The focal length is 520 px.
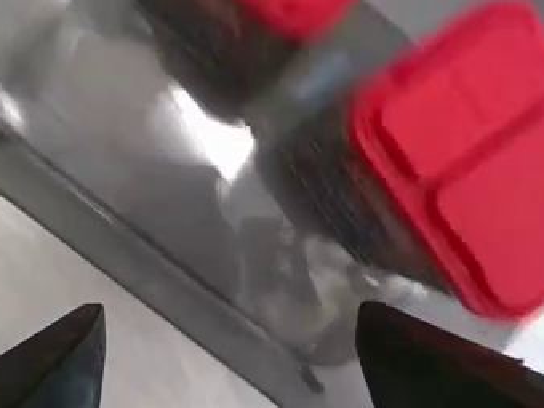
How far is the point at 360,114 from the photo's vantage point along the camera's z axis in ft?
0.40

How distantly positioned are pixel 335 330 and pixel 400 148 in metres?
0.11

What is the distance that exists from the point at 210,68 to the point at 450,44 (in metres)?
0.10

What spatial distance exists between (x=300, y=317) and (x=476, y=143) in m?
0.11

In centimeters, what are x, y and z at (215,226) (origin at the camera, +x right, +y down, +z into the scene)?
(-2.3, 0.9, 20.6)

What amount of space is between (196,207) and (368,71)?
8.5cm

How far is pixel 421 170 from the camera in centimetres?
12.1

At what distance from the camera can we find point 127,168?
0.20 metres

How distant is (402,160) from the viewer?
12.2 centimetres

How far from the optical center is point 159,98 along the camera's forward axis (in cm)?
20.2

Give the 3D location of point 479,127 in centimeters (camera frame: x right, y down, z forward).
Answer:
(4.5, -1.7, 12.4)

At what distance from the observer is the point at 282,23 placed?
12.3cm

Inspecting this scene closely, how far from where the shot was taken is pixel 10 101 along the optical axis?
0.19 metres

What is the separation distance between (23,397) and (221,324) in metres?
0.15

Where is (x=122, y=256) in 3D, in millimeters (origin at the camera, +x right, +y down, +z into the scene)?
(-60, 21, 200)

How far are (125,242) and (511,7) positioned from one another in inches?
5.71

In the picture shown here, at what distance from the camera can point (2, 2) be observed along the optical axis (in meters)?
0.19

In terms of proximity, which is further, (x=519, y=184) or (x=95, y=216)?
(x=95, y=216)

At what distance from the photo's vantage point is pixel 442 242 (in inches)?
4.93

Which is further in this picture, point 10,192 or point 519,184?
point 10,192

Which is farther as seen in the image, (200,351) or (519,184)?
(200,351)
